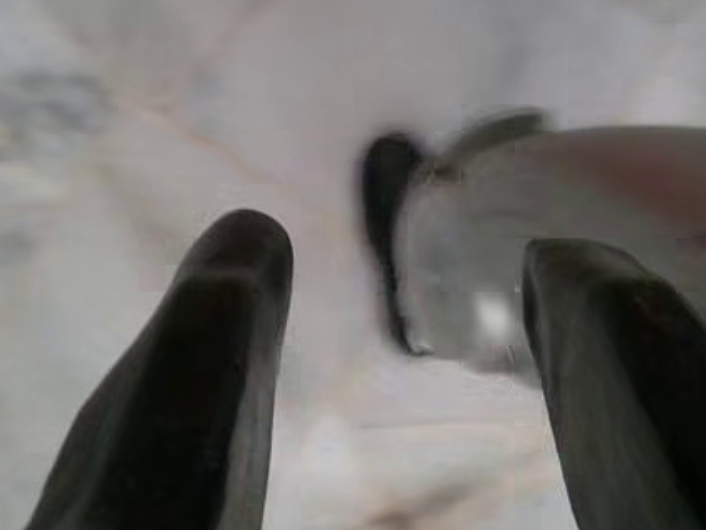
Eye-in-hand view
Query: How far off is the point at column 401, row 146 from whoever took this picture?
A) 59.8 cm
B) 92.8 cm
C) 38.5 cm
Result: A
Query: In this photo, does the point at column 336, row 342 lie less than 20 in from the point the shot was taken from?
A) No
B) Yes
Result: A
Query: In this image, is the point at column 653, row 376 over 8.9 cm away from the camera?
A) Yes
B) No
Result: B
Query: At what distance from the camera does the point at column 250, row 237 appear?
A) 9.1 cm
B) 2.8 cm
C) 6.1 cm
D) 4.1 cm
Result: A
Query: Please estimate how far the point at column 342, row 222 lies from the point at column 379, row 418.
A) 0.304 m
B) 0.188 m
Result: B
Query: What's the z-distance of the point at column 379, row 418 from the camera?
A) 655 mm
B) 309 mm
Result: A
